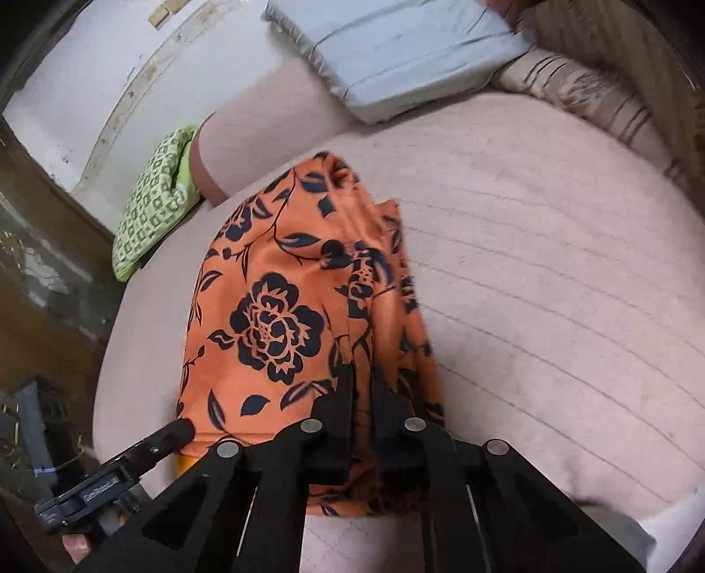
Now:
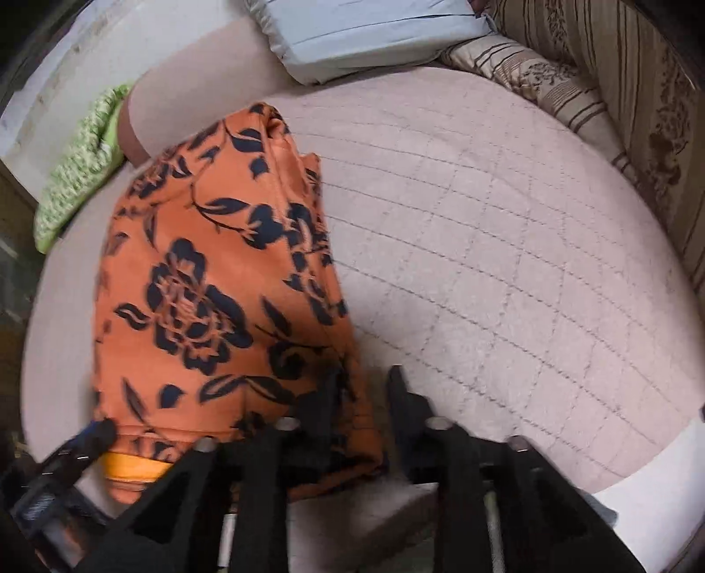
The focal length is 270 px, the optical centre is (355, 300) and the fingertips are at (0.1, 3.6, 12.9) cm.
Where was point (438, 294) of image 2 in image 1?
[511, 333]
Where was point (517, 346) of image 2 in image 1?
[582, 380]
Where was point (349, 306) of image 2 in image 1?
[433, 347]
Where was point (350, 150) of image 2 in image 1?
[425, 193]
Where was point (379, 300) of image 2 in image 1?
[460, 341]
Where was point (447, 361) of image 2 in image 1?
[519, 396]
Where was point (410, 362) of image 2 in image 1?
[486, 397]
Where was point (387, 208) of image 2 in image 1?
[466, 251]
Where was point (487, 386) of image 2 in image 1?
[554, 419]
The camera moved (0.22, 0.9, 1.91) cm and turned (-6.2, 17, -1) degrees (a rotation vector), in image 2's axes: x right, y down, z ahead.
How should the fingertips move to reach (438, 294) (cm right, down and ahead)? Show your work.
In image 1: (511, 333)
Lens distortion: too large to triangulate
Depth by eye ≈ 16.9 cm
Right of the camera = (x - centre x) · depth / focal length = (438 - 355) · 16.9 / 270 = 5.2 cm
Down from the camera = (y - centre y) · depth / focal length = (294 - 300) · 16.9 / 270 = -0.4 cm
Offset = (right, down, depth) - fingertips = (5.2, -0.4, 16.9) - (0.1, 3.6, 12.9) = (5.1, -4.0, 4.0) cm
If I closed now, would that point be between the fingertips? no
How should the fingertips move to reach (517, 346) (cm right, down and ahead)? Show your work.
In image 1: (582, 380)
Lens distortion: too large to triangulate
Depth by eye ≈ 13.9 cm
Right of the camera ≈ 9.7 cm
Down from the camera ≈ 2.7 cm
Offset = (right, down, depth) - fingertips = (9.7, 2.7, 13.9) - (0.1, 3.6, 12.9) = (9.6, -0.9, 1.0) cm
If I closed now, would that point be between the fingertips? no
